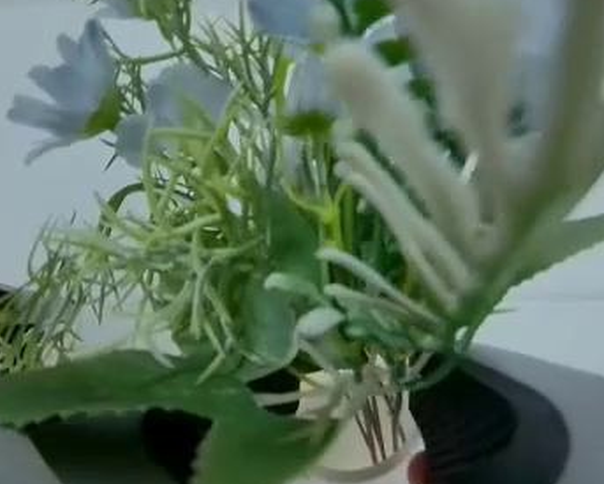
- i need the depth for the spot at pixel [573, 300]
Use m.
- 0.317 m or so.
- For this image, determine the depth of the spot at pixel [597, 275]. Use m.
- I'd say 0.280 m.
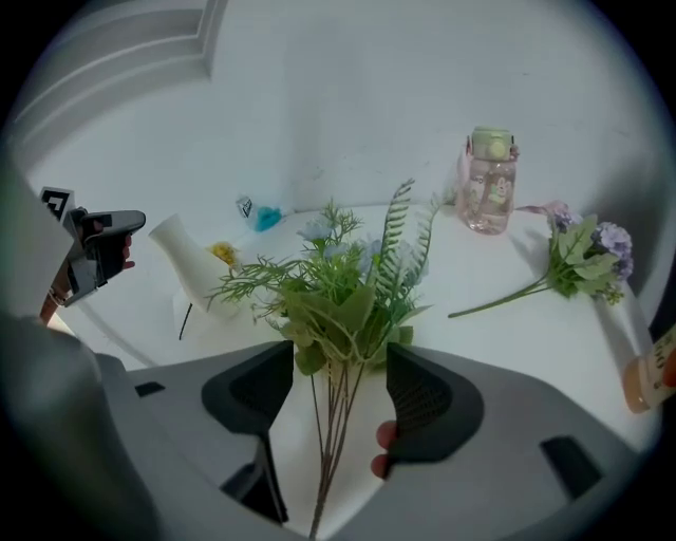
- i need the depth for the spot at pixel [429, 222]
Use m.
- 0.288 m or so.
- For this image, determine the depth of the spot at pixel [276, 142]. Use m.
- I'd say 0.485 m.
